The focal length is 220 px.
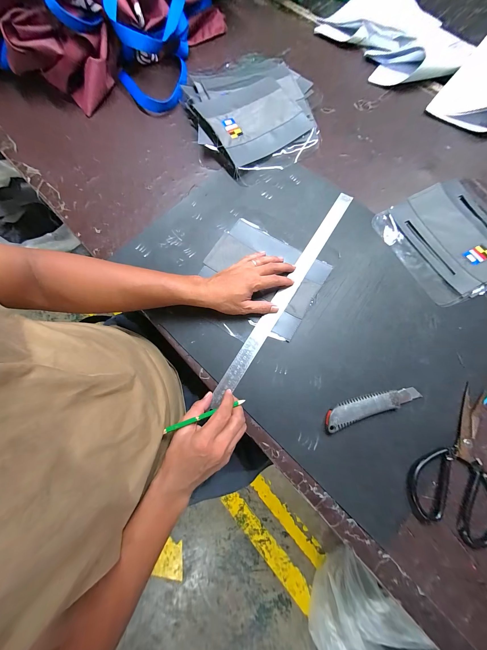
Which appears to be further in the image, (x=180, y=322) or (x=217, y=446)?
(x=180, y=322)

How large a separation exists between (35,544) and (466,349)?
1.995 feet

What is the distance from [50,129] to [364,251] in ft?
2.809

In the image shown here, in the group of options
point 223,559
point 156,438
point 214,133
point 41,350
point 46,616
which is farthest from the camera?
point 223,559

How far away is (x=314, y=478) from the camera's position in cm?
34.2

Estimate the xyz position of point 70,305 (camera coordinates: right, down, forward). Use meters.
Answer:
(-0.270, -0.030, 0.343)

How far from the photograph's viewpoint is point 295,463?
348 millimetres

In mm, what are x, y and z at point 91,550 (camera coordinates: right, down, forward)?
(-148, 218, 214)

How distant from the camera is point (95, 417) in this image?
25.3 centimetres

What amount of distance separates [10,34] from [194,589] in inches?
72.93

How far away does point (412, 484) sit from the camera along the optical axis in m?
0.340

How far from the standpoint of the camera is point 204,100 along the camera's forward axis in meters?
0.514

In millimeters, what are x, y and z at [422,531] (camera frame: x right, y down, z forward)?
(263, 302, 322)

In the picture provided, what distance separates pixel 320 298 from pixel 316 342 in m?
0.085

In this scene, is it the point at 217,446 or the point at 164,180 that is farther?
the point at 164,180

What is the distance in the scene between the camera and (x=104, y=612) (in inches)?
9.87

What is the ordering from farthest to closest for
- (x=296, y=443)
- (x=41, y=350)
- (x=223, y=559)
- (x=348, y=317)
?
1. (x=223, y=559)
2. (x=348, y=317)
3. (x=296, y=443)
4. (x=41, y=350)

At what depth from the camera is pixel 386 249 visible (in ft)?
1.476

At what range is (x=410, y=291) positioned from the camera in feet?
1.380

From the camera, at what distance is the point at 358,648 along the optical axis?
72.6 centimetres

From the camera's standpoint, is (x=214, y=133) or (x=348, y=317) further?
(x=214, y=133)

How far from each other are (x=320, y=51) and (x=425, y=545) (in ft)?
3.695

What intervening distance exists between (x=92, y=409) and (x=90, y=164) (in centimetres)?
59.2
